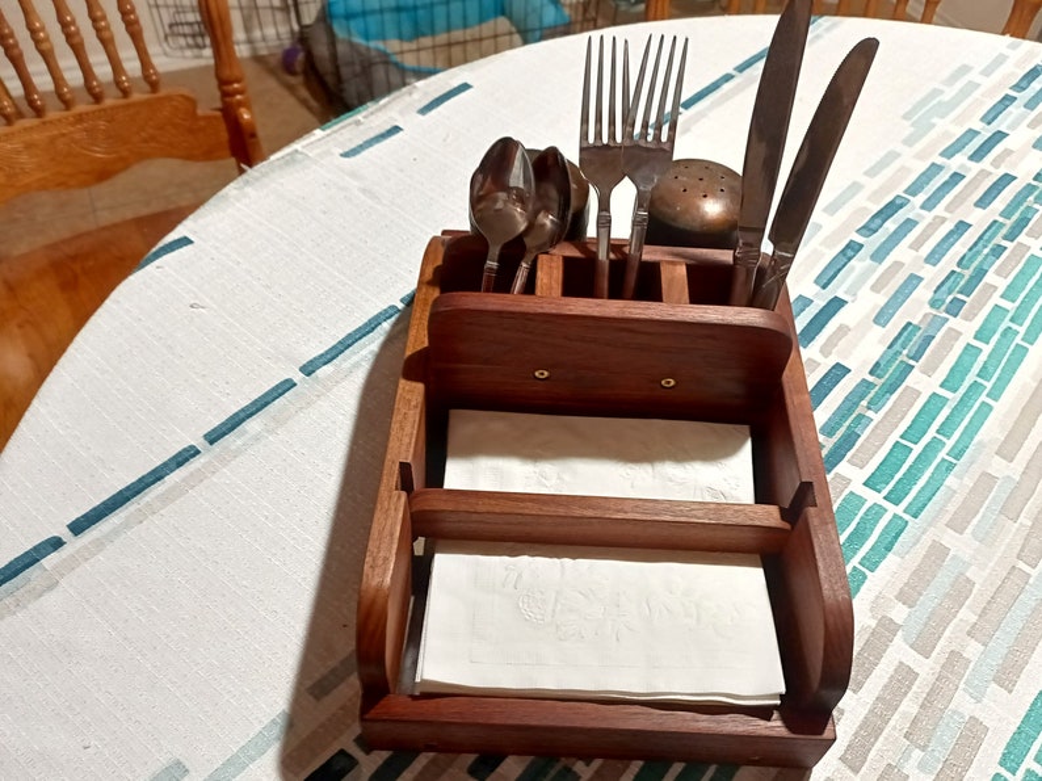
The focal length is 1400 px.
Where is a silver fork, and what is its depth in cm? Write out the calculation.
Location: (648, 146)
Opposite edges: (625, 295), (664, 38)
Size in the image = √((664 - 625)² + (295 - 38)²) = 260 px
Physical size ≈ 14.6 cm
Distance from the camera = focal length × physical size / size in the image = 1400 × 14.6 / 260 = 78.6 cm
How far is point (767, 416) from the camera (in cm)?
77.1
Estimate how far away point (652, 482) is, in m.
0.754
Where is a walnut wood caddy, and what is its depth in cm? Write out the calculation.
Location: (609, 382)
Opposite edges: (511, 248), (696, 760)
Size in the image = √((696 - 511)² + (760 - 248)²) = 544 px
Physical size ≈ 27.9 cm
Distance from the camera = focal length × physical size / size in the image = 1400 × 27.9 / 544 = 71.8 cm
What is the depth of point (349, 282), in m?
0.911
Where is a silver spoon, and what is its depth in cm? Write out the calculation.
Location: (500, 200)
Opposite edges: (488, 290), (509, 138)
Size in the image = √((509 - 488)² + (290 - 138)²) = 153 px
Physical size ≈ 8.4 cm
Distance from the camera = focal length × physical size / size in the image = 1400 × 8.4 / 153 = 76.9 cm
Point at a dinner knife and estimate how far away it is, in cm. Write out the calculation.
Location: (812, 167)
Opposite edges: (757, 306), (865, 38)
Size in the image = √((865 - 757)² + (306 - 38)²) = 289 px
Physical size ≈ 15.5 cm
Distance from the camera = focal length × physical size / size in the image = 1400 × 15.5 / 289 = 75.1 cm
